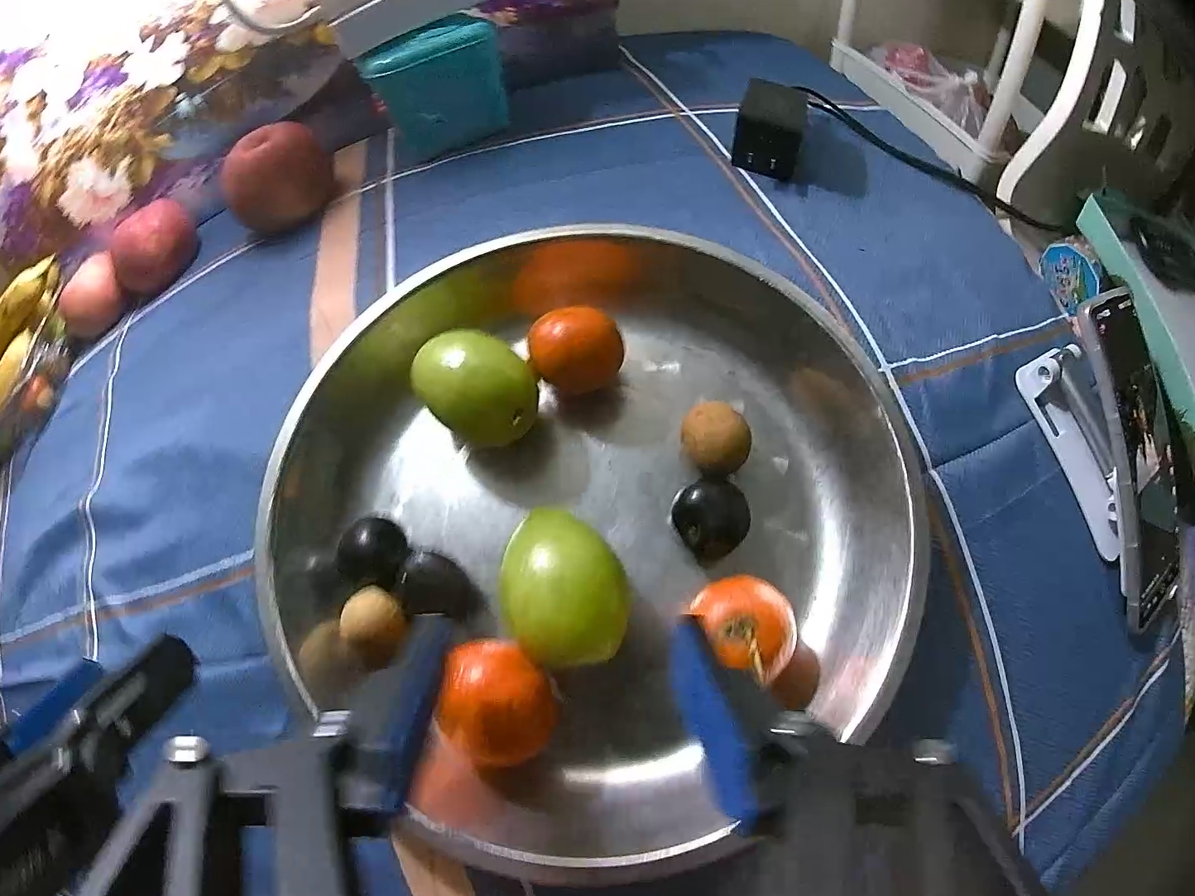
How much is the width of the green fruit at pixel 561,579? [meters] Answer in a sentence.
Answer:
In reality, the green fruit at pixel 561,579 is 0.037 meters wide.
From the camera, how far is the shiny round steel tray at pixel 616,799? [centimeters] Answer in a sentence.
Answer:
From the viewpoint of this photo, the shiny round steel tray at pixel 616,799 is 13.9 centimeters away.
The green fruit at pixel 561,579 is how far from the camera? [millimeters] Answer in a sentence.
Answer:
The z-distance from the camera to the green fruit at pixel 561,579 is 138 millimeters.
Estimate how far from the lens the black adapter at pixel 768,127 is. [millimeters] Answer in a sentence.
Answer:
Measured from the camera, the black adapter at pixel 768,127 is 196 millimeters away.
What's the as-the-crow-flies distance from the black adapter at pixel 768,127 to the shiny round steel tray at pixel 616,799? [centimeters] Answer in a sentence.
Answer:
The vector from the black adapter at pixel 768,127 to the shiny round steel tray at pixel 616,799 has a length of 30.7 centimeters.
